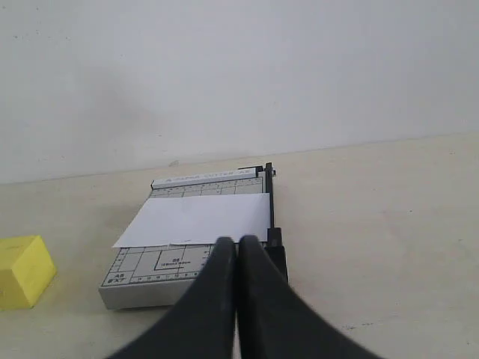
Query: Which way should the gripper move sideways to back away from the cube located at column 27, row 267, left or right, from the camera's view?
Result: Right.
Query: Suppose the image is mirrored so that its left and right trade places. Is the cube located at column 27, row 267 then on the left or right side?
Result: Right.
